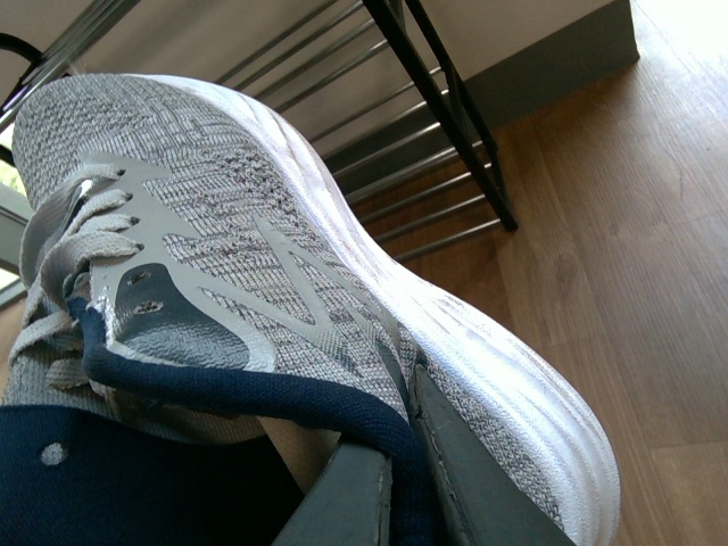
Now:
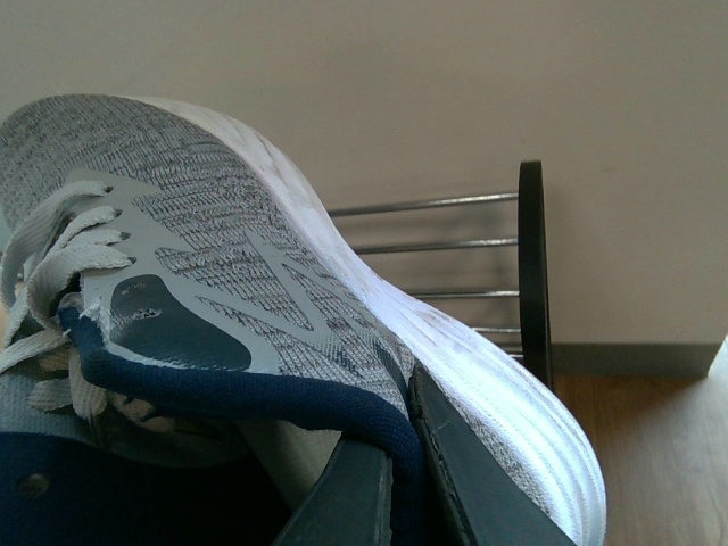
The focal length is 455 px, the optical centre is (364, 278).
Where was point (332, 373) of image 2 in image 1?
moved
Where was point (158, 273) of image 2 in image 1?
moved
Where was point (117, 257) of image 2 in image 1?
moved
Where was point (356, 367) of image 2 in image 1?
moved
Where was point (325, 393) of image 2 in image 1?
on the gripper
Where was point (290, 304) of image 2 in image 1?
moved
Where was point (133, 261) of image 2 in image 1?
moved
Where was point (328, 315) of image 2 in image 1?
moved
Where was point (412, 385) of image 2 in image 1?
on the gripper
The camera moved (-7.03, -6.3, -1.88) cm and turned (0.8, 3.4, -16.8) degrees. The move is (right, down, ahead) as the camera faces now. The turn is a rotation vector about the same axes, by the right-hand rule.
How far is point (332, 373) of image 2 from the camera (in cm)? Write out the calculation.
In image 1: it moved, so can't triangulate
Depth by eye ≈ 7.5 cm
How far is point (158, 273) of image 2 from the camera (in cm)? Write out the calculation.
In image 1: it moved, so can't triangulate
Depth by eye ≈ 9.6 cm
